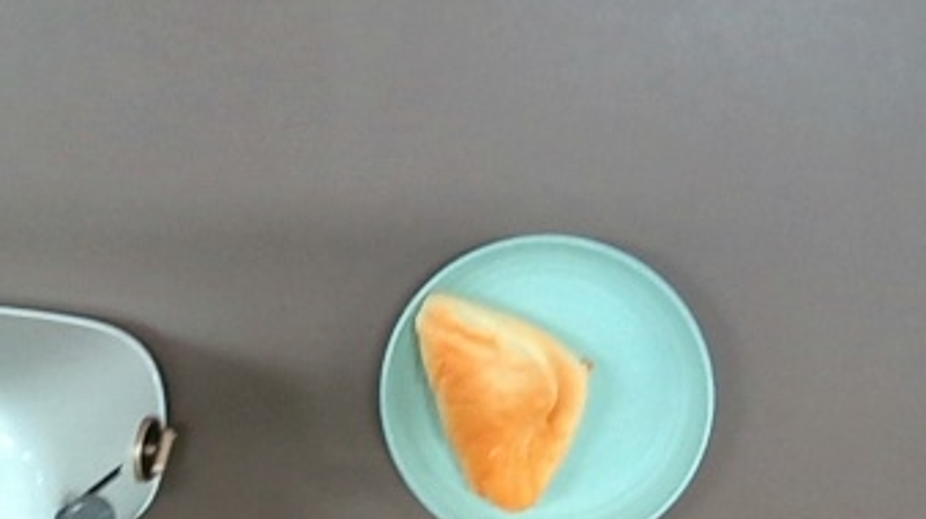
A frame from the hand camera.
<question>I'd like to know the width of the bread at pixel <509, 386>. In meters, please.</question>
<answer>0.099 m.</answer>
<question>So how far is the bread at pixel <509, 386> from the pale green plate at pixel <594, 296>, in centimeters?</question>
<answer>7.7 cm.</answer>
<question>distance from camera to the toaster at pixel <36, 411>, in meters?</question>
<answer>0.528 m.</answer>
